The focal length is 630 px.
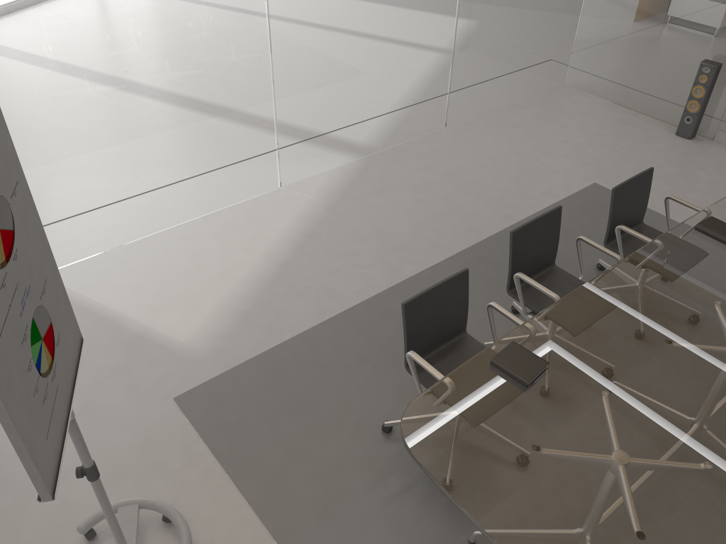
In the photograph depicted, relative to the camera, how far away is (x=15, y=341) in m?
1.64

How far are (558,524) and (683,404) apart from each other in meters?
0.80

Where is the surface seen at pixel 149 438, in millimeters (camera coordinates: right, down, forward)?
(-1079, 840, 3175)

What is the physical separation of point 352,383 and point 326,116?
8.06 ft

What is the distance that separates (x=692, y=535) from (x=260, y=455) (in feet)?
6.22

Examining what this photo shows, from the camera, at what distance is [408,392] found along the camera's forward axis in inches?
135

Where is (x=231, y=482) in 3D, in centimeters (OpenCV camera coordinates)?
(-62, 100, 298)

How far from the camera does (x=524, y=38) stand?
6145 millimetres

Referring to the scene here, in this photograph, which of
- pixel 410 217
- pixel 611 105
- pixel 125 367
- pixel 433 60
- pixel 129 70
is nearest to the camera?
pixel 125 367

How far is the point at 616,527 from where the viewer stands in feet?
6.77

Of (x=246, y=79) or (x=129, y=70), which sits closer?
(x=129, y=70)

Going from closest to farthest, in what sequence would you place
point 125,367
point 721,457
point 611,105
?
point 721,457 → point 125,367 → point 611,105

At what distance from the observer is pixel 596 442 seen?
2.33 metres

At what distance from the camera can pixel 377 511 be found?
288 centimetres

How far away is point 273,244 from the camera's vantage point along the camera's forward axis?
14.8 ft

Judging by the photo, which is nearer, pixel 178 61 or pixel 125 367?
pixel 125 367

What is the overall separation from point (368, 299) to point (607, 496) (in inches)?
84.2

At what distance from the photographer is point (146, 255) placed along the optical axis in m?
4.38

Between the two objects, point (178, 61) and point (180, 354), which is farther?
point (178, 61)

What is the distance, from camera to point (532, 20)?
609 centimetres

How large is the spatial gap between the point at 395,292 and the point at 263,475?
1.54 meters

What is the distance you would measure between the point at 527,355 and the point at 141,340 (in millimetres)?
2280

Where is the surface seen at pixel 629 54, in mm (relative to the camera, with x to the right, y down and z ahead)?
(2654, -2173, 6268)
